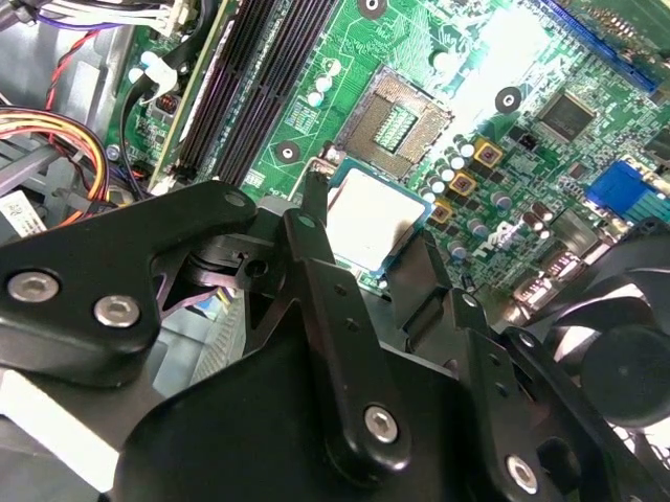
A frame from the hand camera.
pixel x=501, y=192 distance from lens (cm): 21.2
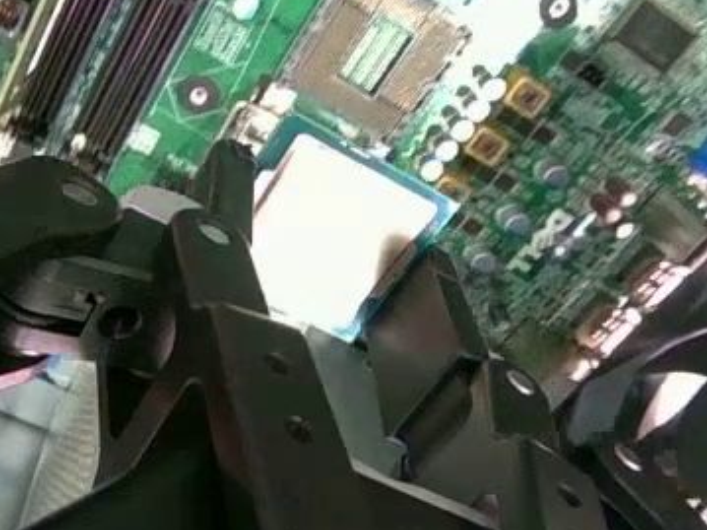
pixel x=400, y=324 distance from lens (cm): 14.9
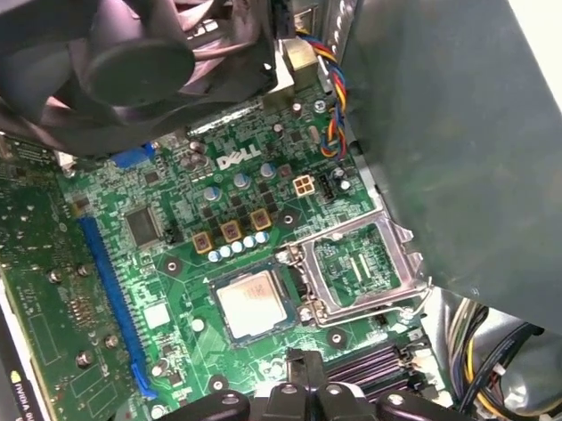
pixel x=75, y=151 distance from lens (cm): 14.4
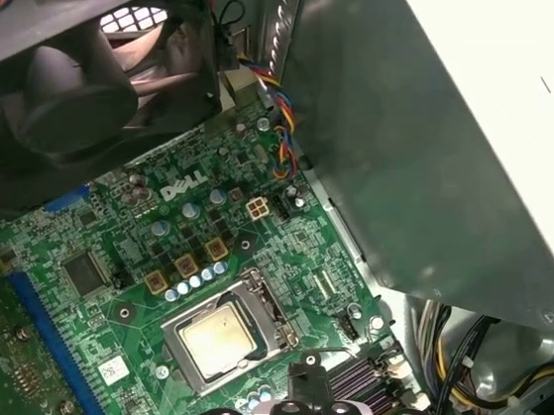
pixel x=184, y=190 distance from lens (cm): 22.3
